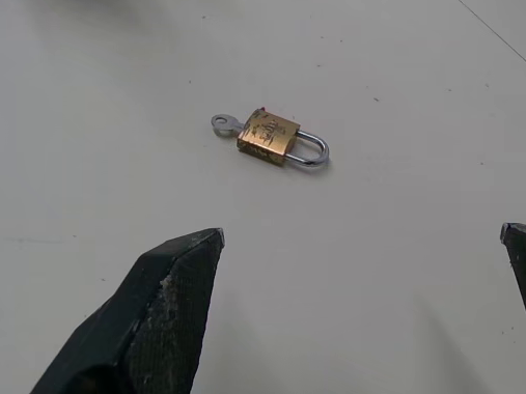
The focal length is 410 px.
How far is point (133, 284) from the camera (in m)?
0.07
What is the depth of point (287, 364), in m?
0.13
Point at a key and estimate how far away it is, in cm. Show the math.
Position in the image: (225, 122)
Endpoints: (211, 119), (239, 133)
Size in the image = sqrt((239 - 211)^2 + (133 - 119)^2) = 31 px
Physical size: about 1.5 cm
Depth = focal length * physical size / size in the image = 410 * 1.5 / 31 = 19.8 cm
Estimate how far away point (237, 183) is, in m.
0.18
